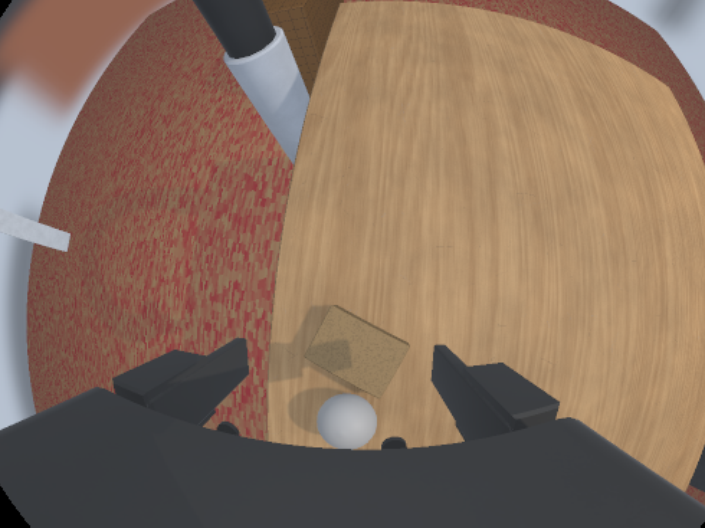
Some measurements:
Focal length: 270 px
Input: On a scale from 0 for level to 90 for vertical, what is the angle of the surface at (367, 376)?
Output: 0 degrees
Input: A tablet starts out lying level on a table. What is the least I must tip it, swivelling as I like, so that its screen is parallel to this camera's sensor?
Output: 12 degrees
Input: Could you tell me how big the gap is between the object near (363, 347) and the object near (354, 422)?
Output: 0.6cm
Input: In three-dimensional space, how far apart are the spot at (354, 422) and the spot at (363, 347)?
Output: 5.2cm
